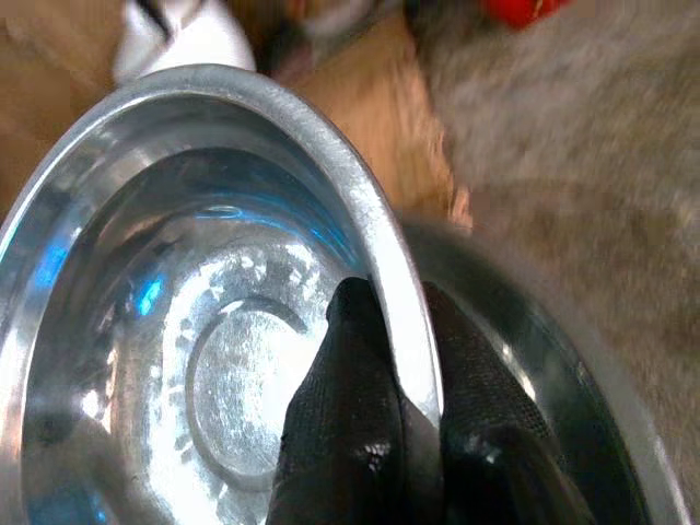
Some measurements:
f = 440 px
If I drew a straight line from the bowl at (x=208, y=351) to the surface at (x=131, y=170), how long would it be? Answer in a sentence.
It's about 61 mm.

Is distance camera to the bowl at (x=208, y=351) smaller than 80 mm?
Nope.

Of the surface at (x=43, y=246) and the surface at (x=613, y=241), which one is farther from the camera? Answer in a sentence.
The surface at (x=613, y=241) is further away.

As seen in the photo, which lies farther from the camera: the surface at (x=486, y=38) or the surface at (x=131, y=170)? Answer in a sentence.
The surface at (x=486, y=38), it's more distant.

